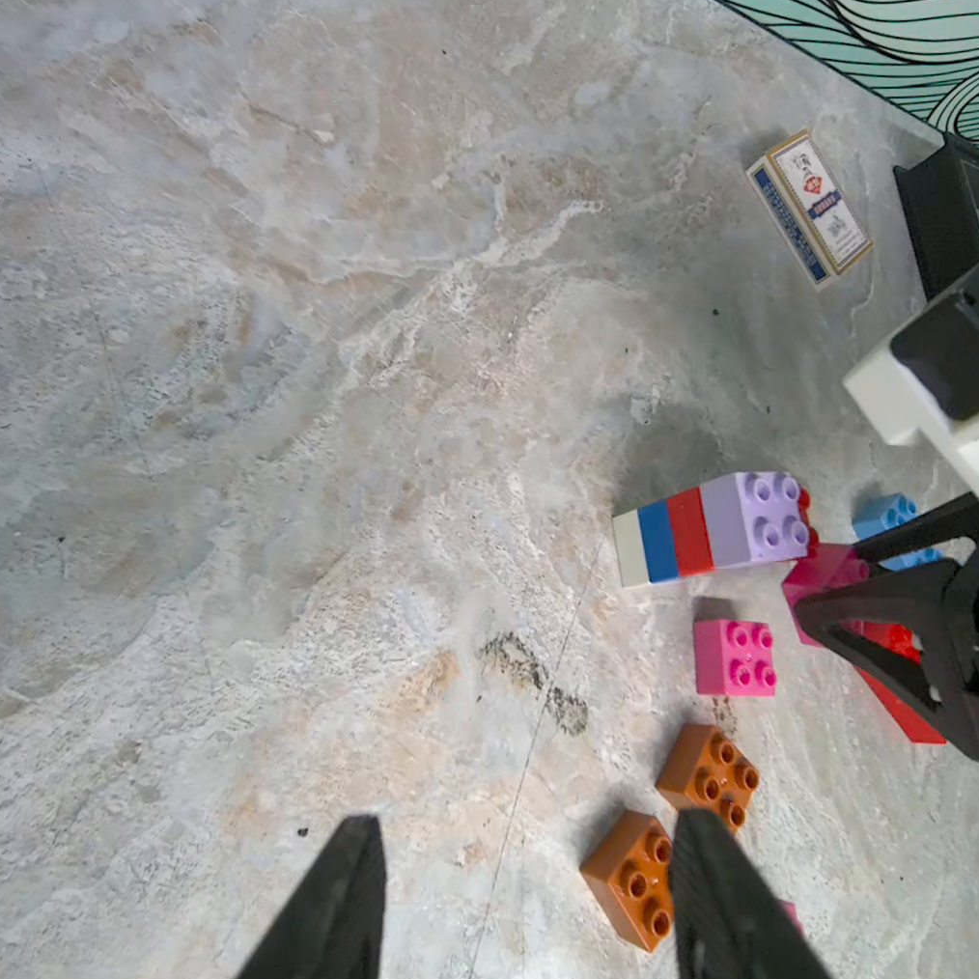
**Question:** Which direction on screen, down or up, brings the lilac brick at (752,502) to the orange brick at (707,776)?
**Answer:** Down.

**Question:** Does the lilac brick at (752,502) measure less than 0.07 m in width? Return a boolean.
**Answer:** True

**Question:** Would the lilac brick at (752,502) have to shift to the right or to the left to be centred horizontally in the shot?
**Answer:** Left.

